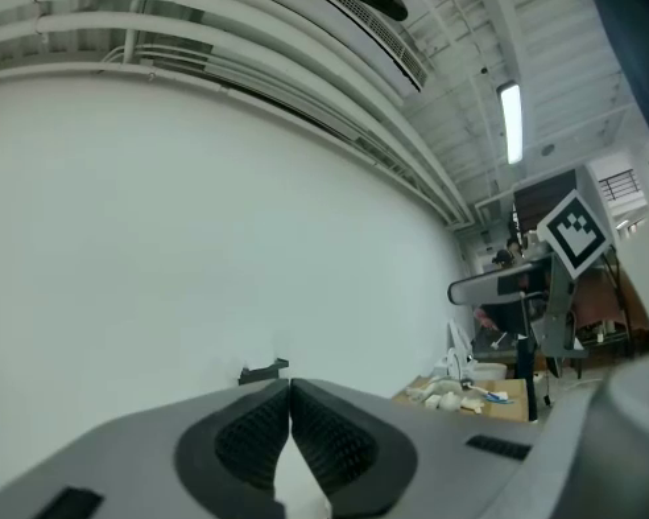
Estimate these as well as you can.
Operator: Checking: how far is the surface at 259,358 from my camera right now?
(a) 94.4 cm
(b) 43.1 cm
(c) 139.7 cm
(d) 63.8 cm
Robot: d
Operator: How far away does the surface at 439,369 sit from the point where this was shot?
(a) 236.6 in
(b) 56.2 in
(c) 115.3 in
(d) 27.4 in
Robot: b
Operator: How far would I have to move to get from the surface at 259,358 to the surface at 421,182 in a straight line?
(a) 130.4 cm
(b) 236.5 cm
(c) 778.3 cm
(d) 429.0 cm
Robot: b
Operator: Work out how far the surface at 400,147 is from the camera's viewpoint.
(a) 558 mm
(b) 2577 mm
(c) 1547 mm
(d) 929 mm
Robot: c
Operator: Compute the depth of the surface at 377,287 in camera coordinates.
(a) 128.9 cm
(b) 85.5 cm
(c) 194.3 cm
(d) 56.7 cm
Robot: a
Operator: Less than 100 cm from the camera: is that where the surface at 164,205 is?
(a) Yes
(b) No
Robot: a
